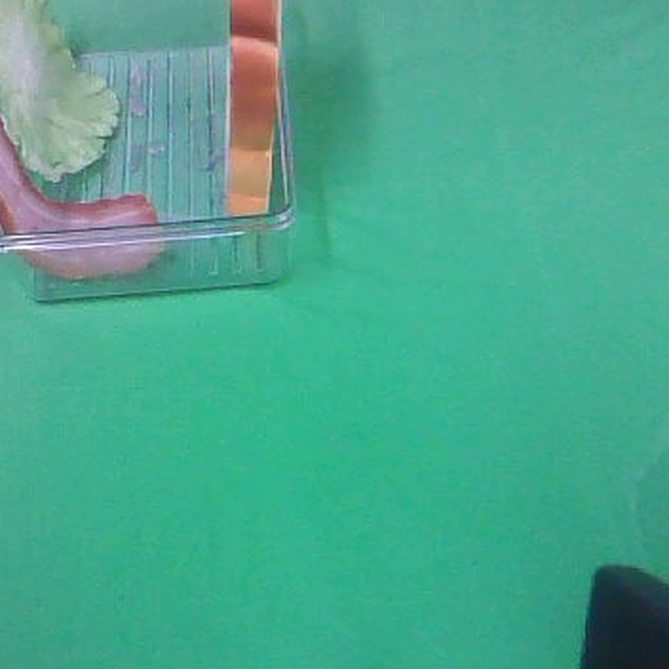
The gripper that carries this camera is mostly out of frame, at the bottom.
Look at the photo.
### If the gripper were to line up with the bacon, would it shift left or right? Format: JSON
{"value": "left"}

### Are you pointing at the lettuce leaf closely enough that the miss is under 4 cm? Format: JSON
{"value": false}

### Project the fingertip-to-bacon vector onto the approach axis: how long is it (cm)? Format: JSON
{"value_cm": 32.6}

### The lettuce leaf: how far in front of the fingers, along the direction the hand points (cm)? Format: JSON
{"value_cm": 40.8}

